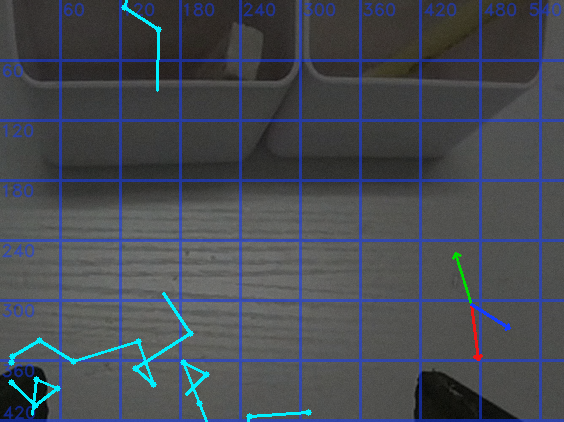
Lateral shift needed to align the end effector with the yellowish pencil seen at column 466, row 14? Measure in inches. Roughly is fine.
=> right: 3 inches
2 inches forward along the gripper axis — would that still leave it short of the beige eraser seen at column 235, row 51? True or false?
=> true
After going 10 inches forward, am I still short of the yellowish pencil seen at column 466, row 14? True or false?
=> false
